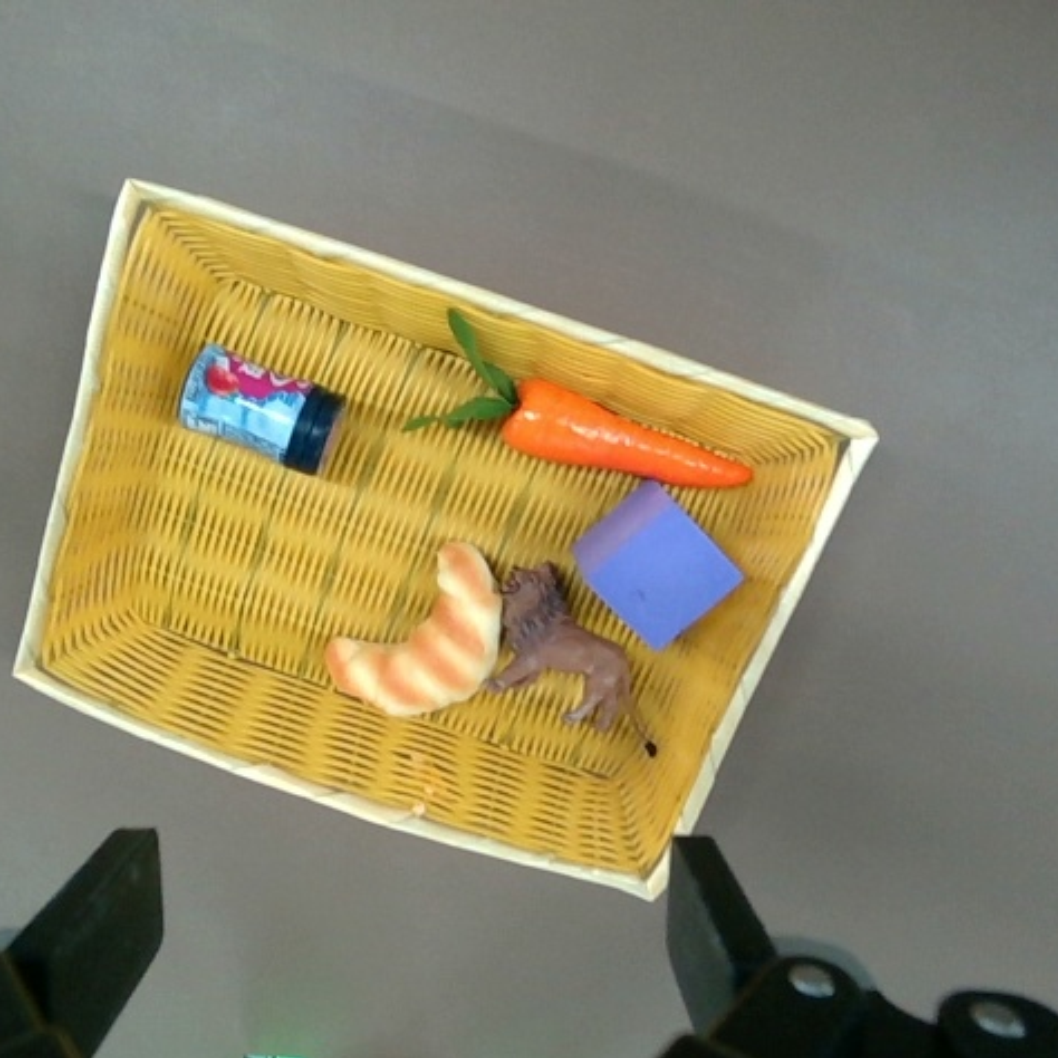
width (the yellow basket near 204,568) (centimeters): 38
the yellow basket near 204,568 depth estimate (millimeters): 520
